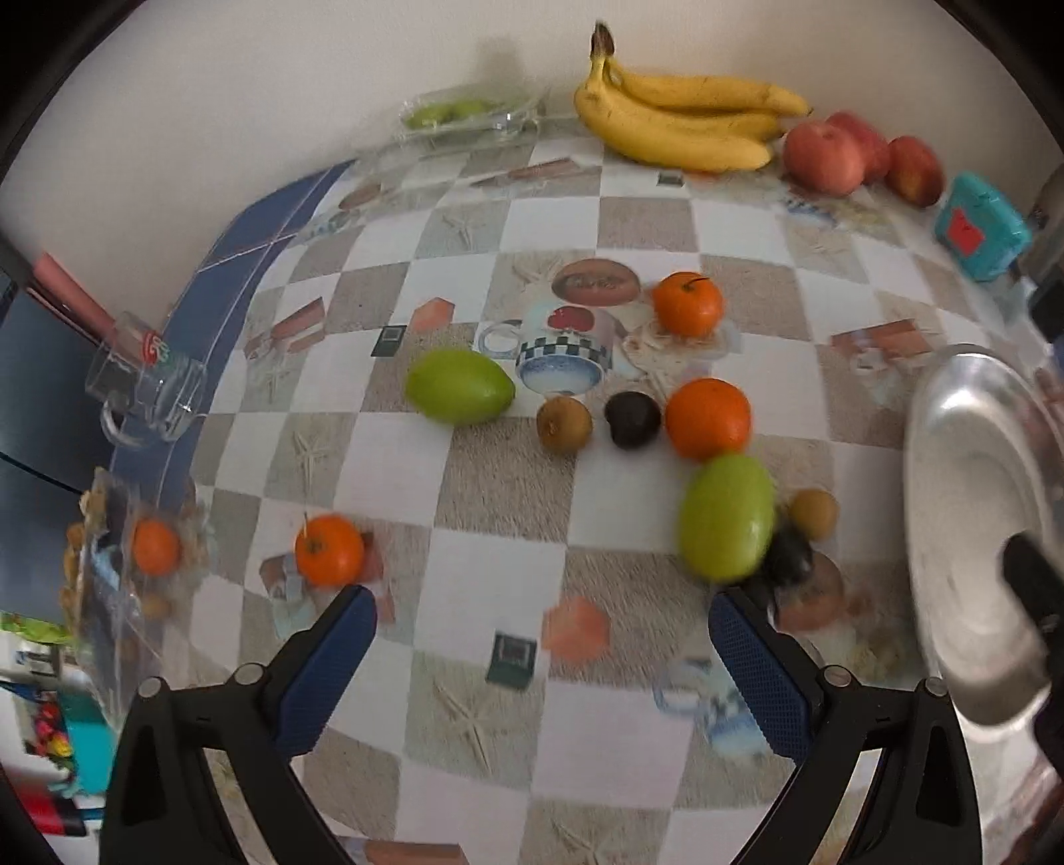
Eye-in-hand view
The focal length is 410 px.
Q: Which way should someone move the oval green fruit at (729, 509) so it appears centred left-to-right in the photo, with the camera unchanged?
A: left
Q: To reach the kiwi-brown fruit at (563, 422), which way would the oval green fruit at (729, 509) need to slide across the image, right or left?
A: left
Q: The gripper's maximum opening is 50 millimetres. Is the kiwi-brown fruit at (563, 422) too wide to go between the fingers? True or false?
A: false
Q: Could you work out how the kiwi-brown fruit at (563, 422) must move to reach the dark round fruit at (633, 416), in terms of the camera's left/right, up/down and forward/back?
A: right 31 millimetres / up 3 millimetres / forward 1 millimetre
